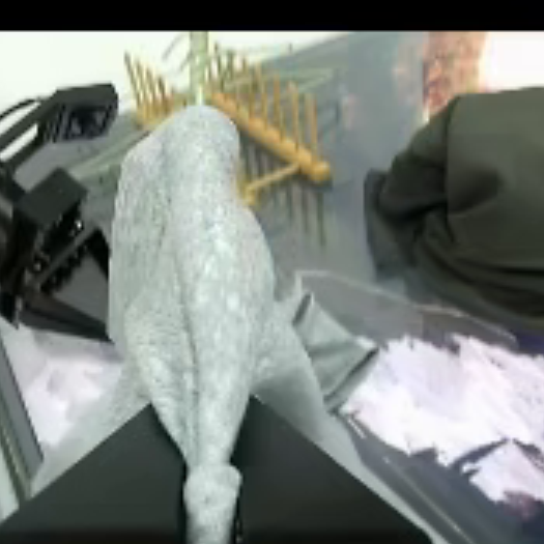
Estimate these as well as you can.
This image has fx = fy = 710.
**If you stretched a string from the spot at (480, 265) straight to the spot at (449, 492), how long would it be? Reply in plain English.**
Taking depth into account, the spot at (480, 265) and the spot at (449, 492) are 10.2 inches apart.

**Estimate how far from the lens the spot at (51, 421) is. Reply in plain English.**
The spot at (51, 421) appears at a camera distance of 25.4 inches.

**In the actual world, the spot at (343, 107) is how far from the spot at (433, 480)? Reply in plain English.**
The distance separating the spot at (343, 107) and the spot at (433, 480) is roughly 27.6 inches.

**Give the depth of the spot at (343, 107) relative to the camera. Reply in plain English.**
The camera sees the spot at (343, 107) at a depth of 44.6 inches.

